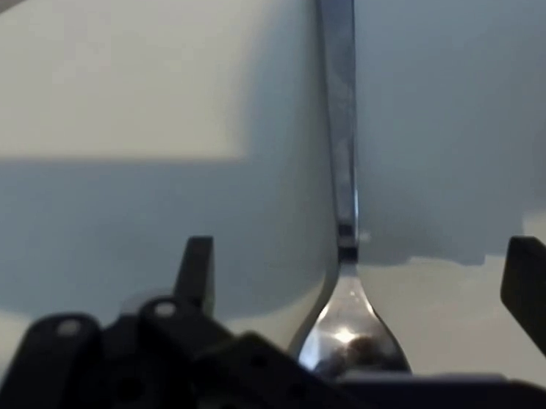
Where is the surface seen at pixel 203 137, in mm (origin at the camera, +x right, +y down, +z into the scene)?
(-23, -22, 178)

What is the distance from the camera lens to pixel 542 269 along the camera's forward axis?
140 millimetres

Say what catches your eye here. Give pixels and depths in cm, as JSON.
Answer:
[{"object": "spoon", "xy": [345, 151], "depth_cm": 17.9}, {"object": "table", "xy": [112, 77], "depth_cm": 17.7}]

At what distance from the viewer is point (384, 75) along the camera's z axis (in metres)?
0.18

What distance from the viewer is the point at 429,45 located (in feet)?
0.61

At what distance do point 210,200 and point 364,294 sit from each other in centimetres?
6.0

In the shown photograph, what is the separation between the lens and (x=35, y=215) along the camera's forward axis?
174 mm

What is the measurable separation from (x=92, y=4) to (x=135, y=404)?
12.9 centimetres

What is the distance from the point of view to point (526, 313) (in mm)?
149

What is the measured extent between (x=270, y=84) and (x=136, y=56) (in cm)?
4.6

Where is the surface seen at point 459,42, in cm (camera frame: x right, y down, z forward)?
(6.4, -5.6, 18.5)

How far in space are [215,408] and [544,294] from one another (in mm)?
92

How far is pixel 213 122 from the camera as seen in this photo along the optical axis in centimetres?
17.9

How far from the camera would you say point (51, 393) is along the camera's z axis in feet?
0.29

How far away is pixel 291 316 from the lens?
17.9 centimetres
